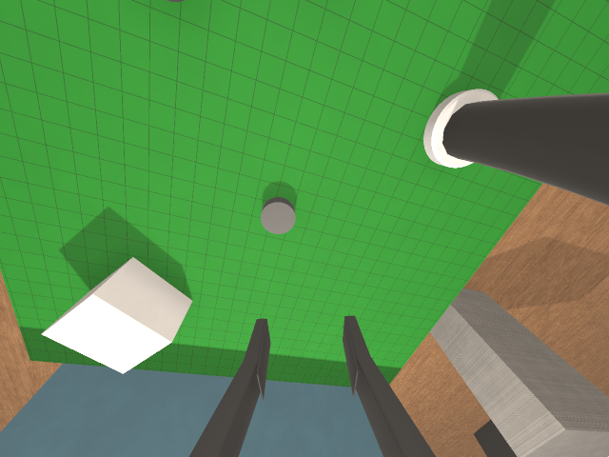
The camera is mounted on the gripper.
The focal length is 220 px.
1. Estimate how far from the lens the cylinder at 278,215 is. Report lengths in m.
0.295 m.
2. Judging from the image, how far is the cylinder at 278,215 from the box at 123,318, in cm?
approx 23.4 cm
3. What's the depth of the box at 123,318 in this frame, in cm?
27.5 cm.
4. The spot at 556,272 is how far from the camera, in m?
The depth is 1.351 m.
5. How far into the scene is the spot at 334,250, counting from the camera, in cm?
Looks like 35.4 cm.
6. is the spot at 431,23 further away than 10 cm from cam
Yes
